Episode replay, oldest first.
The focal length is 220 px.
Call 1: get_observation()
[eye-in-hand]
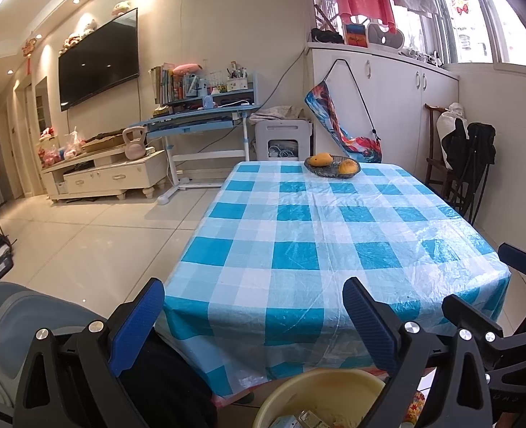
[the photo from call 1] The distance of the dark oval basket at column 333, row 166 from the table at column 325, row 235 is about 32.0 cm.
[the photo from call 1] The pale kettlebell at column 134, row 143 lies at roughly 134.7 cm from the camera.
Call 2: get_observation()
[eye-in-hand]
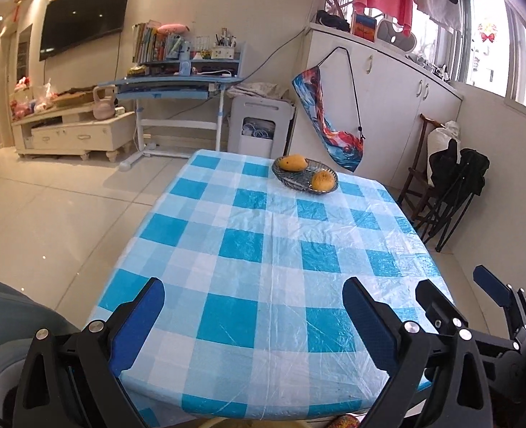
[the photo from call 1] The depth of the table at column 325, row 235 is 29.8 cm.
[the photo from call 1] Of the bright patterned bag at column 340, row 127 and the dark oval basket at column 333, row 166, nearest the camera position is the dark oval basket.
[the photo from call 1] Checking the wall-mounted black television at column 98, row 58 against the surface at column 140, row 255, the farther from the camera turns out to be the wall-mounted black television at column 98, row 58.
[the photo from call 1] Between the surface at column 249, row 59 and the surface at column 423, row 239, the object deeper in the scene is the surface at column 249, row 59.
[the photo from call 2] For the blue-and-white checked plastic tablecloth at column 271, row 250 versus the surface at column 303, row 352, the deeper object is the blue-and-white checked plastic tablecloth at column 271, row 250.
